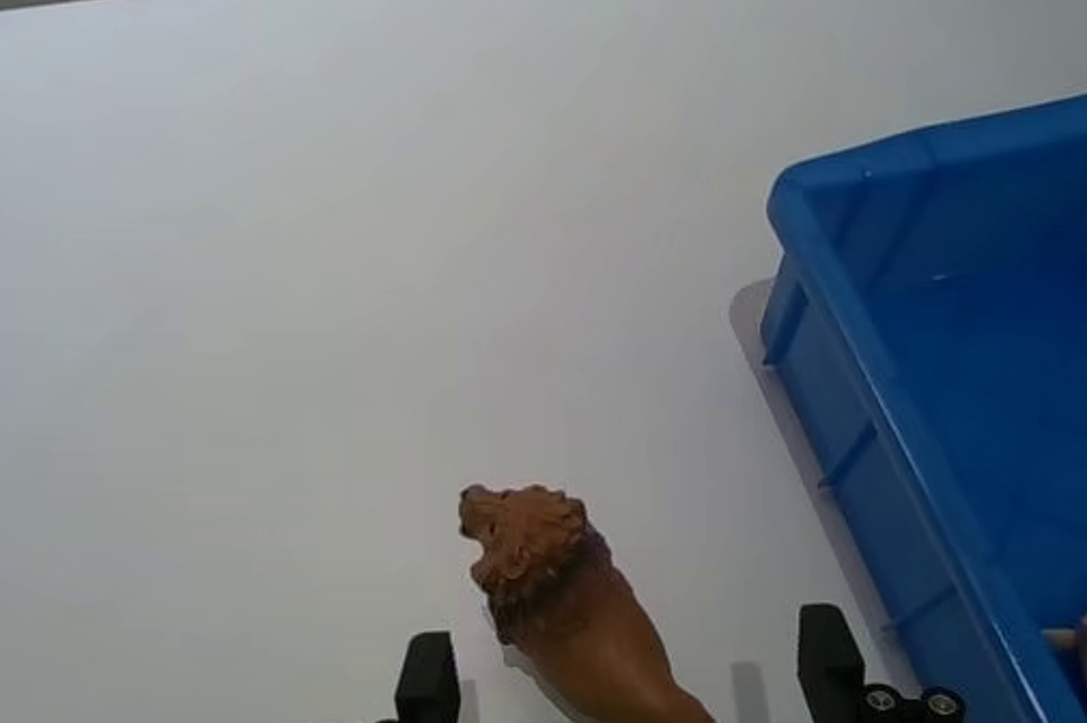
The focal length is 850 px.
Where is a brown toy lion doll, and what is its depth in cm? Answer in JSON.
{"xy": [586, 642], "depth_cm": 19.0}
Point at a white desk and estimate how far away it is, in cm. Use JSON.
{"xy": [188, 289], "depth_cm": 29.6}
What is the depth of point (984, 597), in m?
0.184
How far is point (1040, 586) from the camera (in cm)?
25.5
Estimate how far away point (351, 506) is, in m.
0.260
